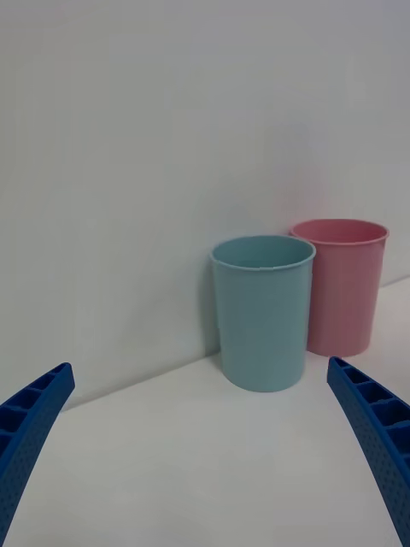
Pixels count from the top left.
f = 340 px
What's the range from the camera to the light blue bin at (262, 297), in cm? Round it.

Roughly 49 centimeters.

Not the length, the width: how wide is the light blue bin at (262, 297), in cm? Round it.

15 centimeters or so.

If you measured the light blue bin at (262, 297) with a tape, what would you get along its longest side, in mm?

I'd say 264 millimeters.

